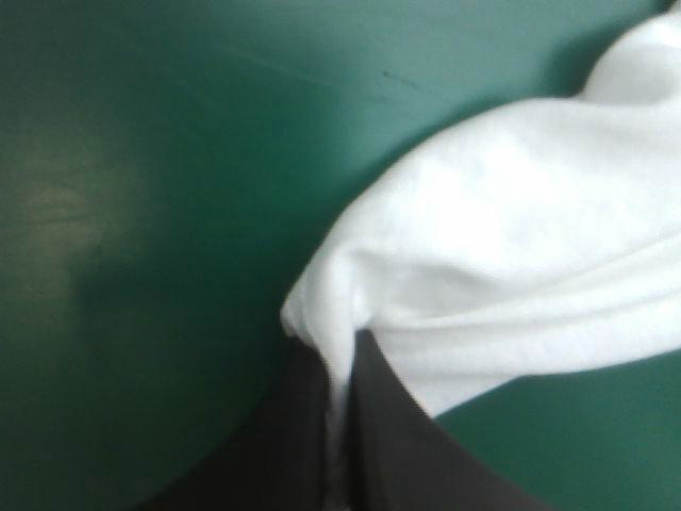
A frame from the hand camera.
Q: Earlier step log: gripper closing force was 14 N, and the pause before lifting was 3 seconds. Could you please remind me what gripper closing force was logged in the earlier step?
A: The logged gripper closing force was 14 N.
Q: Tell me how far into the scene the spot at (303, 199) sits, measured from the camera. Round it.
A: About 11 cm
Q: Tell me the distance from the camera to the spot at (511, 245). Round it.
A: About 11 cm
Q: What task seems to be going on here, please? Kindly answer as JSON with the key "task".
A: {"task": "Handling fabric, possibly picking it up or folding it"}
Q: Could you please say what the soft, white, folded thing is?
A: It is a piece of white fabric, such as a cloth or garment.
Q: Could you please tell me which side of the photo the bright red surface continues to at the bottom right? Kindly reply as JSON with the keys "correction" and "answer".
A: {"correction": "The surface at the bottom right is green, not red.", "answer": "The green surface continues to the right edge and the bottom edge of the photo."}
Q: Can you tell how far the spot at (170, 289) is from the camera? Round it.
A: About 12 cm
